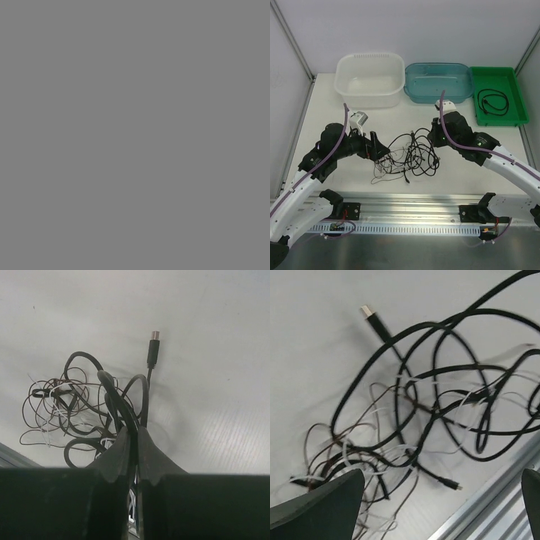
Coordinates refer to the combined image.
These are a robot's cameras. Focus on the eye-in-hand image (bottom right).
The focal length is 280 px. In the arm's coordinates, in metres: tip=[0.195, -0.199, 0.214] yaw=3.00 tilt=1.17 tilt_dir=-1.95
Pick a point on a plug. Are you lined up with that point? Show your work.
Plug: pixel (373, 320)
Going straight down, the gripper lands at: (357, 491)
Error right in the picture ≈ -0.003 m
Error up in the picture ≈ 0.201 m
Picture right, in the arm's axes = (cos(yaw), sin(yaw)) = (cos(3.00), sin(3.00)) = (-0.990, 0.141)
Picture up, in the arm's axes = (-sin(yaw), cos(yaw)) = (-0.141, -0.990)
Move = error right · picture right + error up · picture up = -0.003 · (-0.990, 0.141) + 0.201 · (-0.141, -0.990) = (-0.025, -0.199) m
Goal = tip + move = (0.195, -0.199) + (-0.025, -0.199) = (0.170, -0.398) m
Length of the move = √((-0.025)² + (-0.199)²) = 0.201 m
Lined up (within 0.02 m)? 0.201 ≥ 0.02, so no
